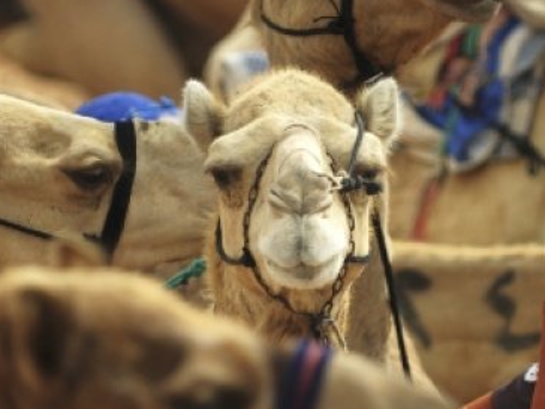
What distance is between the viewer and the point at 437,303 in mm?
12204

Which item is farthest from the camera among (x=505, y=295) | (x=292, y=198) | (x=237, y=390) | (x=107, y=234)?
(x=505, y=295)

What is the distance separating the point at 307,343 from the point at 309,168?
2151mm

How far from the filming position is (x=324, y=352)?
4897mm

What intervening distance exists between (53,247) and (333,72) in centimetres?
126

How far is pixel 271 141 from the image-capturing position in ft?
24.5

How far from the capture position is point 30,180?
837 centimetres

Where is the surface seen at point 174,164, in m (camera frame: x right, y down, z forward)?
(-0.20, -0.08, 8.64)

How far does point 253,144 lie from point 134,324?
267 cm

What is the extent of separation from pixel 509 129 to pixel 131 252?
13.5ft

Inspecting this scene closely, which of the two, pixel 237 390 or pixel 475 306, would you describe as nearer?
pixel 237 390

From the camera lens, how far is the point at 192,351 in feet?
15.6

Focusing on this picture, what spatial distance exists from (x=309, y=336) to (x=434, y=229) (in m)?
5.82

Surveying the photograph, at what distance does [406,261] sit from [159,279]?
357 centimetres

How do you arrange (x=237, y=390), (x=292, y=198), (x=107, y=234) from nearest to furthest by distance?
(x=237, y=390) → (x=292, y=198) → (x=107, y=234)

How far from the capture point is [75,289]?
15.9 feet

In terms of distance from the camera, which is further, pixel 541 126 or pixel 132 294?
pixel 541 126

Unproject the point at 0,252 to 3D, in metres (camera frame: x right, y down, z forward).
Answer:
(-0.53, 0.09, 8.30)

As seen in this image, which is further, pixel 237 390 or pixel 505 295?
pixel 505 295

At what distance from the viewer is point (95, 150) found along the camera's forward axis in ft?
27.8

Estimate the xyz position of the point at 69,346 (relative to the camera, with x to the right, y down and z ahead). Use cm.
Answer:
(-23, 16, 479)

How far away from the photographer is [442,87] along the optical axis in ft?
42.0

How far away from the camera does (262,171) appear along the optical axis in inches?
290
